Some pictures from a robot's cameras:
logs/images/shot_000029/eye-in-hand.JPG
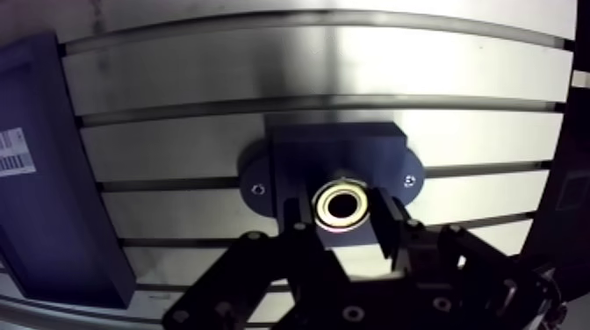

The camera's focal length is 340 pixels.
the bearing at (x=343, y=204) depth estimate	17.7 cm
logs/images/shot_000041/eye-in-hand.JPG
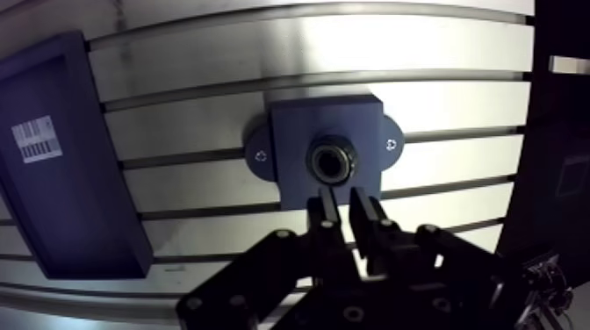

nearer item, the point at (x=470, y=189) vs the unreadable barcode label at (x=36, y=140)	the unreadable barcode label at (x=36, y=140)
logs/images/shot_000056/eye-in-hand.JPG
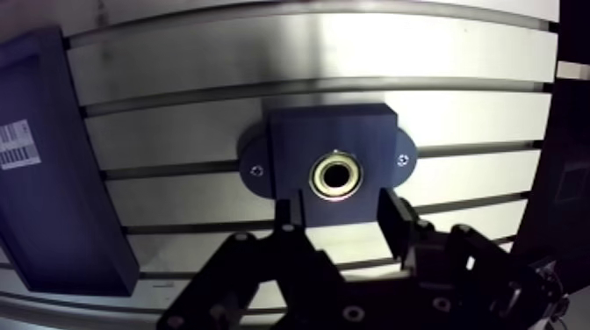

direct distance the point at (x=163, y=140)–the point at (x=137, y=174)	3.9 cm
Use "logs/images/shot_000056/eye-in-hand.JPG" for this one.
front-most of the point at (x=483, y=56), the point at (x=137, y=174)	the point at (x=483, y=56)
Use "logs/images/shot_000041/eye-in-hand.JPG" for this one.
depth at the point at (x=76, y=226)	26.8 cm
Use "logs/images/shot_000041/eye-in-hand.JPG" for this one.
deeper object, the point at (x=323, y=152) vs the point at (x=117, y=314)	the point at (x=117, y=314)
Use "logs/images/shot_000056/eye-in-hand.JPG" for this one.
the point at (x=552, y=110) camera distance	21.2 cm
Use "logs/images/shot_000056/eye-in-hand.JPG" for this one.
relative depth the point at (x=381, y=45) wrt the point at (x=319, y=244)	-6.6 cm
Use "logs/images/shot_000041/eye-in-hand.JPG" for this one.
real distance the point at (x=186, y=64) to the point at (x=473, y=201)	27.5 cm
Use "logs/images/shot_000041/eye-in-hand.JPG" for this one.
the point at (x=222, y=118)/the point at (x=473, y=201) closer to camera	the point at (x=222, y=118)
